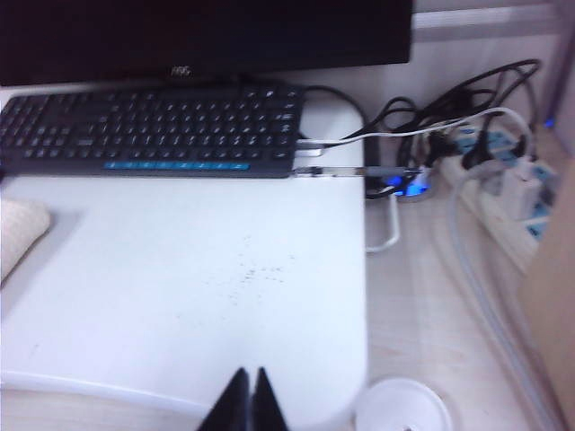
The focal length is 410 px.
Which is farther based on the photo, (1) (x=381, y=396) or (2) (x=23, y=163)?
(2) (x=23, y=163)

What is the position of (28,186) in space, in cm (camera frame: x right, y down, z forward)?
(-32.6, -3.4, 50.6)

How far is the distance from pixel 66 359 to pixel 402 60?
435 millimetres

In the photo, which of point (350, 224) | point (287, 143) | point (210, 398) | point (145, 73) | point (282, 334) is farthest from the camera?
point (145, 73)

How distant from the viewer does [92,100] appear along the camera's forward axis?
1.867 feet

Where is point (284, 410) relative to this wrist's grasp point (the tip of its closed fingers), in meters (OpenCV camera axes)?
(0.004, 0.089, 0.167)

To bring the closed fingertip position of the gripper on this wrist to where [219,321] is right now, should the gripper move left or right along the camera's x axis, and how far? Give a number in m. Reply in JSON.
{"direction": "left", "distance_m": 0.048}

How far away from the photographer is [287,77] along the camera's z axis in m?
0.571

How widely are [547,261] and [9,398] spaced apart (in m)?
0.463

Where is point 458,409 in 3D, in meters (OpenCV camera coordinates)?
(0.124, 0.146, 0.307)

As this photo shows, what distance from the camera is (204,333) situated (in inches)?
12.36

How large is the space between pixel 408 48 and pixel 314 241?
0.804ft

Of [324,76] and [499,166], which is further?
[324,76]

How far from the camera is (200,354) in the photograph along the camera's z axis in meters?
0.301

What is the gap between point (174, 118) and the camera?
521 millimetres

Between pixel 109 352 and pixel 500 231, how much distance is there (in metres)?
0.374

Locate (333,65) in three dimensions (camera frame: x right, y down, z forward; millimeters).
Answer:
(48, -174, 479)

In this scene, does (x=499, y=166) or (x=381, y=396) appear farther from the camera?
(x=499, y=166)

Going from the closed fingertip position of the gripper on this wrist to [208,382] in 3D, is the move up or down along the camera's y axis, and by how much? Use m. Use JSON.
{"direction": "down", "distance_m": 0.079}

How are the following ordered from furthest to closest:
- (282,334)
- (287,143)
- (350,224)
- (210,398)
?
1. (287,143)
2. (350,224)
3. (282,334)
4. (210,398)

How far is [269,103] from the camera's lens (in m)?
0.510

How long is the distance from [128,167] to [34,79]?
21.5cm

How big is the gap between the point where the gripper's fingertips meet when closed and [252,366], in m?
0.206

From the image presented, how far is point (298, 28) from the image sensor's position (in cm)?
45.4

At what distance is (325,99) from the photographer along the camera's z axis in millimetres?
585

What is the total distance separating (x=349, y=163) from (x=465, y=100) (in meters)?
0.233

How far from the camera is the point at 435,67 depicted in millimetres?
570
